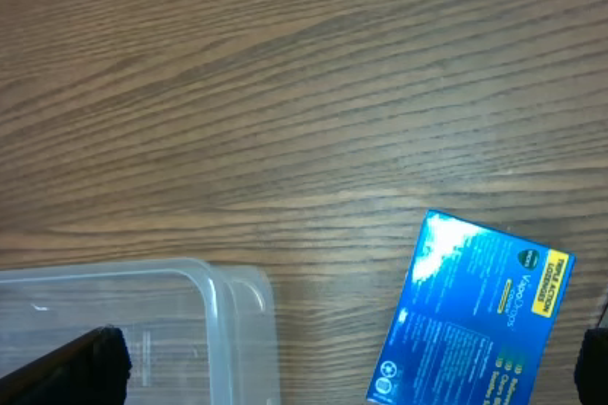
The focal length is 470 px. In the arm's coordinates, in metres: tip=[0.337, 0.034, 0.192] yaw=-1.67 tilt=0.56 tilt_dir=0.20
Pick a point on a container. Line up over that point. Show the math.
Container: pixel (190, 308)
Where the gripper would land: (402, 277)
Gap right in the picture ≈ -0.145 m
Gap up in the picture ≈ -0.027 m
Picture right, in the arm's axes = (cos(yaw), sin(yaw)) = (cos(-1.67), sin(-1.67)) = (-0.099, -0.995)
Picture up, in the arm's axes = (-sin(yaw), cos(yaw)) = (0.995, -0.099)
Move = gap right * picture right + gap up * picture up = -0.145 * (-0.099, -0.995) + (-0.027) * (0.995, -0.099) = (-0.013, 0.147) m
Target = tip + move = (0.337, 0.034) + (-0.013, 0.147) = (0.324, 0.181) m
Length of the move = sqrt((-0.013)^2 + 0.147^2) = 0.148 m
Lined up before moving (within 0.02 m)? 0.148 >= 0.02, so no
